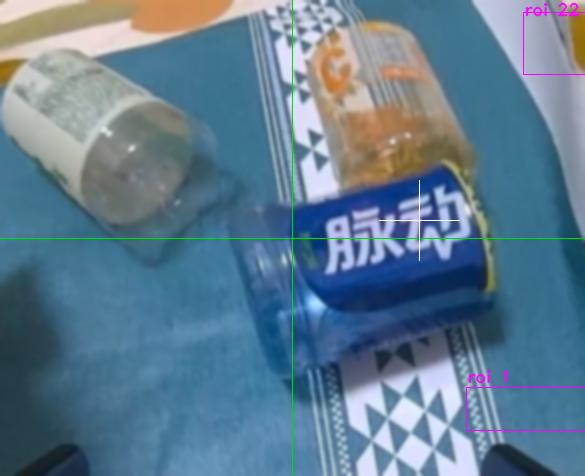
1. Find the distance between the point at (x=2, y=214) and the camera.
About 309 millimetres
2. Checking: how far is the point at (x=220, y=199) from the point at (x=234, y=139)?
About 40 millimetres
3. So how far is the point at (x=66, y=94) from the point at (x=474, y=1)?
About 242 millimetres
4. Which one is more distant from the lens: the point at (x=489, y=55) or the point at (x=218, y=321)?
The point at (x=489, y=55)
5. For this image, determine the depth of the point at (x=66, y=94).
About 270 millimetres
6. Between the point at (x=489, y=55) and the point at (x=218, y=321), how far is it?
About 209 millimetres
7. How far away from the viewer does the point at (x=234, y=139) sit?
About 323 millimetres
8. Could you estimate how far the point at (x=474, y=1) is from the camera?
About 347 millimetres
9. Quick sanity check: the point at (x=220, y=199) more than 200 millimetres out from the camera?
Yes
